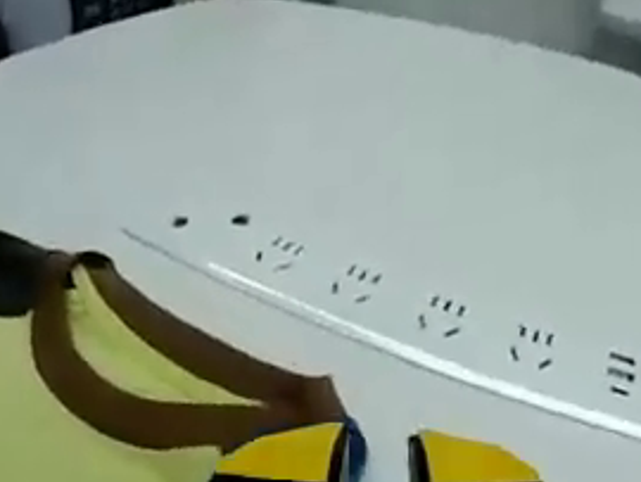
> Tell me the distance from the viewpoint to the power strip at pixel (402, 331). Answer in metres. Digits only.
0.208
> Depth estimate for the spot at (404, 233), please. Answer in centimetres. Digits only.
26.4
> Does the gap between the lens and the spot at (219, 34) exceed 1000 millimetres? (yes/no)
no
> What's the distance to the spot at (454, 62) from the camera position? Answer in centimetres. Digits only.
53.2
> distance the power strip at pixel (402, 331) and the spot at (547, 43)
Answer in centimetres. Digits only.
225.9
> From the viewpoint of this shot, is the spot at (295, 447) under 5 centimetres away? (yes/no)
no
